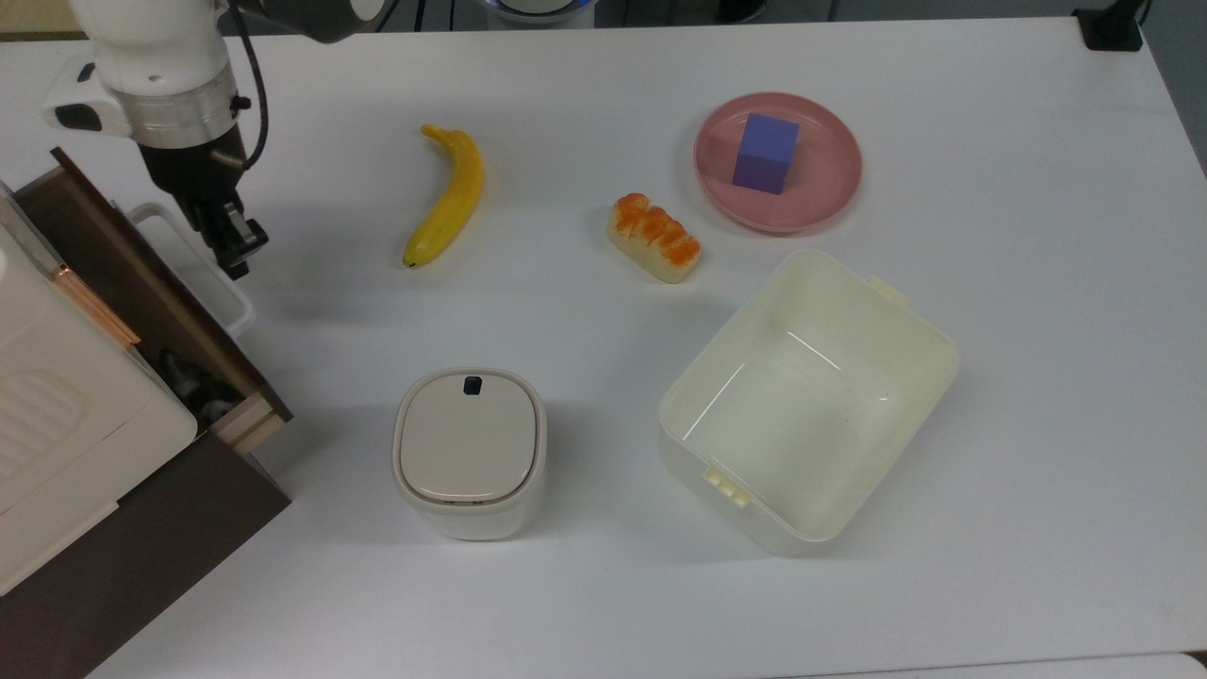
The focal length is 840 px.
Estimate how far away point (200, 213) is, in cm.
68.5
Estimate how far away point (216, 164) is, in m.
0.644
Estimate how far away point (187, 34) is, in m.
0.556
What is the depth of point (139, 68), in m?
0.559
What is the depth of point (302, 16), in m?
0.579
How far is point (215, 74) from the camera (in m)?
0.594
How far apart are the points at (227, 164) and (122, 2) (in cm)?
15.3
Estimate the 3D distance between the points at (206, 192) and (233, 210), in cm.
3.0
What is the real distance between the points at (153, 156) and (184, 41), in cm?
10.8
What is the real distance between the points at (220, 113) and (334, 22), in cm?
11.0
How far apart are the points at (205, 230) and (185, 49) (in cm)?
18.9
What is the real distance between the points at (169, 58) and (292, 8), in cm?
8.8
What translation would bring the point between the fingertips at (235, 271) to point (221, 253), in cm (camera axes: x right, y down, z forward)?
0.7, -1.2, -4.5
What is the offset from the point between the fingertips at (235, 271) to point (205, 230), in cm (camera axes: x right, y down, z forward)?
0.5, -2.9, -6.9
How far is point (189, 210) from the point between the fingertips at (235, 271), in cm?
8.3
